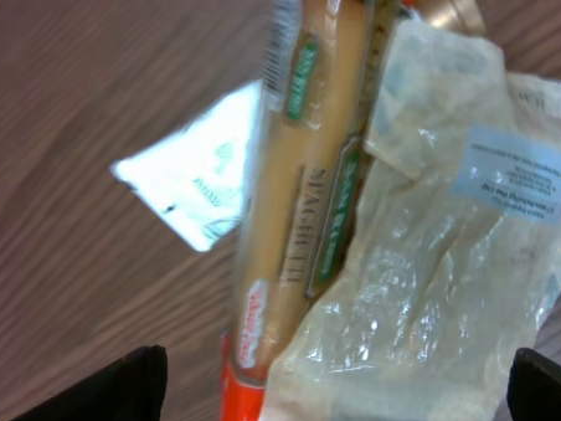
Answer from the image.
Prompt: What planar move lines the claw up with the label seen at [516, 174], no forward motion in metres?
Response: right 0.081 m, up 0.016 m

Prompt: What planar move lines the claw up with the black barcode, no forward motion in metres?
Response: left 0.019 m, up 0.077 m

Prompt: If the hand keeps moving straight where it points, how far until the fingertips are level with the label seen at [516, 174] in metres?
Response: 0.101 m

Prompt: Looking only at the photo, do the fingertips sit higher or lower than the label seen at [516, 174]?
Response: lower

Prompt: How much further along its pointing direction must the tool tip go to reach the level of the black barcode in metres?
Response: 0.096 m

